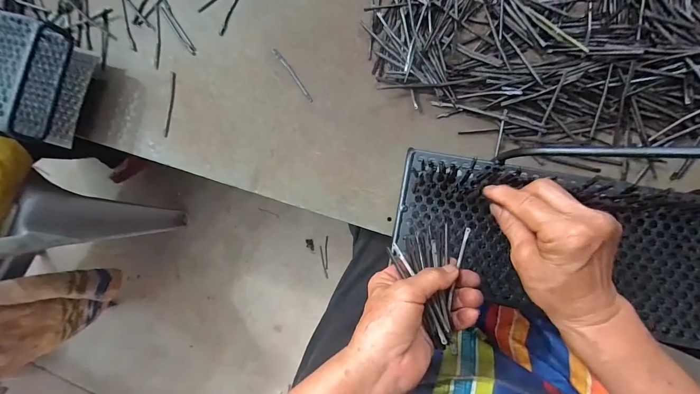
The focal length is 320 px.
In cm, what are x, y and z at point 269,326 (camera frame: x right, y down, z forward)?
(-24.2, 38.8, 96.9)

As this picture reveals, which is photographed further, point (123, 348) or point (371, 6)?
point (123, 348)

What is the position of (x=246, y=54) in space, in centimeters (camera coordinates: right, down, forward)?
(-15.0, -20.6, 46.9)

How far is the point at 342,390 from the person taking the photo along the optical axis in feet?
0.792

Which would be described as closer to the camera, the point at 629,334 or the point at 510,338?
the point at 629,334

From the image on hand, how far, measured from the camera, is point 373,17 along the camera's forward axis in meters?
0.452

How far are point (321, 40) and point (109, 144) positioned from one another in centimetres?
35.2

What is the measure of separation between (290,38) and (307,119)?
0.406 ft

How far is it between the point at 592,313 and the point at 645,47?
0.350 metres

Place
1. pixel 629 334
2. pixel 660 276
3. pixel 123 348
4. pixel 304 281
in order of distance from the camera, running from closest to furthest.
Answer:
pixel 629 334 < pixel 660 276 < pixel 304 281 < pixel 123 348

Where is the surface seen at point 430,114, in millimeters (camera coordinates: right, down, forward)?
(109, -111, 434)

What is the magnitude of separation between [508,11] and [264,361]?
0.996 meters

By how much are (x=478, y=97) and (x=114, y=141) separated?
1.726 ft

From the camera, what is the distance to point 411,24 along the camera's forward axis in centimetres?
42.9

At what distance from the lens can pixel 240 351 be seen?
966 millimetres

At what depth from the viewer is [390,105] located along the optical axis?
1.452 ft

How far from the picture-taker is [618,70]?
388 millimetres

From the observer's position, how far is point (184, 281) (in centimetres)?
105.3

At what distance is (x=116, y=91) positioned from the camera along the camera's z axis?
0.489 metres

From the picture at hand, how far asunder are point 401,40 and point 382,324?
36.5 centimetres

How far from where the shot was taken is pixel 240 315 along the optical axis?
100.1 centimetres

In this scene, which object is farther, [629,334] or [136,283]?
[136,283]

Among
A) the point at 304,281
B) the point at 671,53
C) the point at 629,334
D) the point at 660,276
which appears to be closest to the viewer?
the point at 629,334
